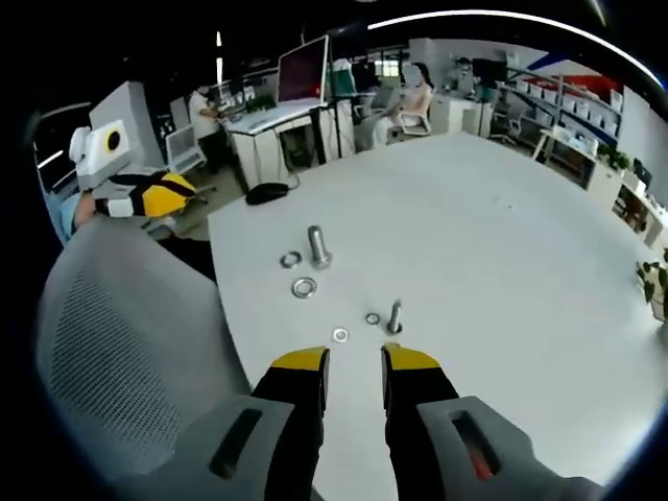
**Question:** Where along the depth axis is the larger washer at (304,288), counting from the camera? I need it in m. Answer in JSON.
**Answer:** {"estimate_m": 0.307}

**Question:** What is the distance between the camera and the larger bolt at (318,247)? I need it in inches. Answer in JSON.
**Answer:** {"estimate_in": 12.2}

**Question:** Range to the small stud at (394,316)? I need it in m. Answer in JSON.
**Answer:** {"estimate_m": 0.221}

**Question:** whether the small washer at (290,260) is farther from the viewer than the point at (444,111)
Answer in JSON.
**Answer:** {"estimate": false}

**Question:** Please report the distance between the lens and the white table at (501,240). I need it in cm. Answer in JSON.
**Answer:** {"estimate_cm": 34.0}

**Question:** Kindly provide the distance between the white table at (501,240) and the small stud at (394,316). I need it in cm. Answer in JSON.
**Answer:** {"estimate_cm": 27.9}

